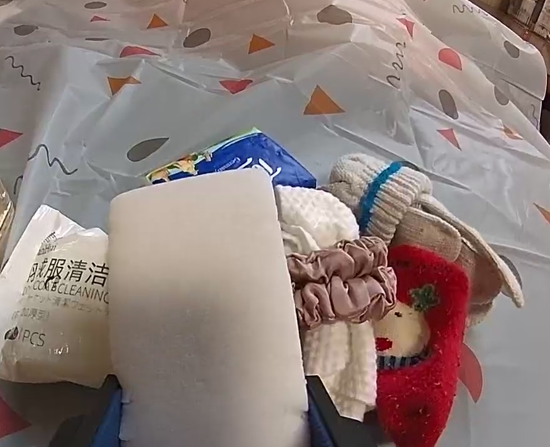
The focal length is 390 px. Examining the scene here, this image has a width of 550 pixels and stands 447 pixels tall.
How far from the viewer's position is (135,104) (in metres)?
0.259

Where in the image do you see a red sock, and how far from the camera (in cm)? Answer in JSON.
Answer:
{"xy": [421, 350], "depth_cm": 15.1}

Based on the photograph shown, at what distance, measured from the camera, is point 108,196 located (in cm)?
20.2

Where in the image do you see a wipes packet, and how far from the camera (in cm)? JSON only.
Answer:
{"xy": [50, 306], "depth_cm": 13.0}

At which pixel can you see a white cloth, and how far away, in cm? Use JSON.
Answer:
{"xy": [320, 231], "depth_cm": 16.9}

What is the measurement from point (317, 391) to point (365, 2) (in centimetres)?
37.3

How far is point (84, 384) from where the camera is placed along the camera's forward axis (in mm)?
123

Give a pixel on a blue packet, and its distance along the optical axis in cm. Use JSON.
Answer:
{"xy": [238, 158], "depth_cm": 20.3}

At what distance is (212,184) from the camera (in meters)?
0.126

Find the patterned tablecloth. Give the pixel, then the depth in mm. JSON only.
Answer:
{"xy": [252, 28], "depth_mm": 337}

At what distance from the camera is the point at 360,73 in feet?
0.939

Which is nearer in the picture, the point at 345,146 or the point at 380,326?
the point at 380,326

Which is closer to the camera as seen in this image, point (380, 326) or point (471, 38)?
point (380, 326)

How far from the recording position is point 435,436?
125mm

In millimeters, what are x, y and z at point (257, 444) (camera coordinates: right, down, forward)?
(-3, 59, 92)

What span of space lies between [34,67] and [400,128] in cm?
30.9

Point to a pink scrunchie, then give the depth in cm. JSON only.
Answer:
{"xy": [339, 281], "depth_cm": 15.3}

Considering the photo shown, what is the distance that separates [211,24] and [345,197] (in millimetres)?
280

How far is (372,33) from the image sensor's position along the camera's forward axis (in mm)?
308

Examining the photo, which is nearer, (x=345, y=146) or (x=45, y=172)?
(x=45, y=172)

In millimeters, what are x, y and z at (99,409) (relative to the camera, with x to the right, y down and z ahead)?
(-45, 47, 84)

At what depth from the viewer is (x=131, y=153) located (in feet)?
0.744

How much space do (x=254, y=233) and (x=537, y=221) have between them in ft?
0.920
